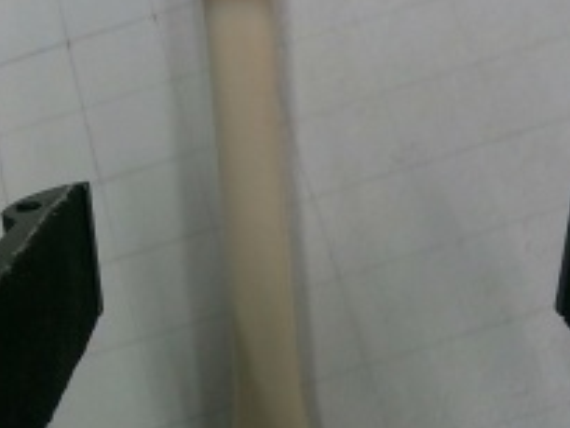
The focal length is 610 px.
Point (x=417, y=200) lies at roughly 13.7 cm from the camera.
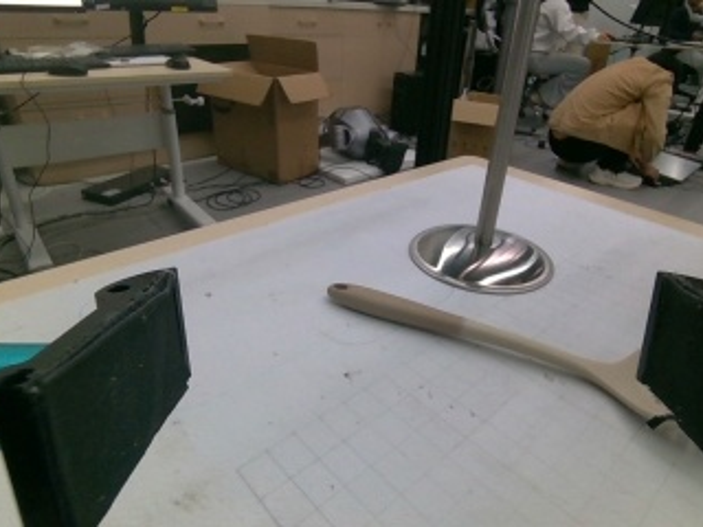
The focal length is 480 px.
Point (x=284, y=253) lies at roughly 49.9 cm from the camera.
